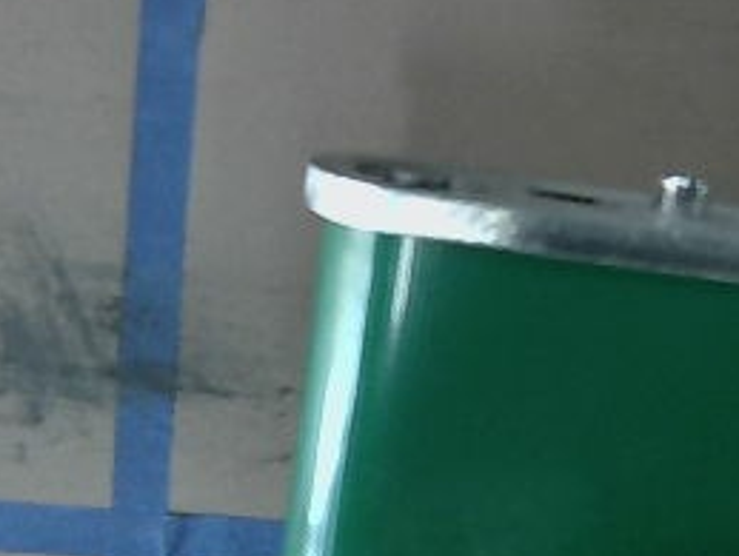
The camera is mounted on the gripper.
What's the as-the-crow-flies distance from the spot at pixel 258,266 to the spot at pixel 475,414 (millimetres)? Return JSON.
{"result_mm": 79}
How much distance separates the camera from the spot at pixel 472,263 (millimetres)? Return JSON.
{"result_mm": 159}
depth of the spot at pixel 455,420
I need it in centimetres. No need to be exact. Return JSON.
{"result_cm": 16}
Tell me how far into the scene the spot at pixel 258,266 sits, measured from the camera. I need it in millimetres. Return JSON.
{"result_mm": 234}
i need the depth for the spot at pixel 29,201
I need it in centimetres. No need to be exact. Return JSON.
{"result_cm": 23}
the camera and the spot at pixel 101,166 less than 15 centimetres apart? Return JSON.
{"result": false}
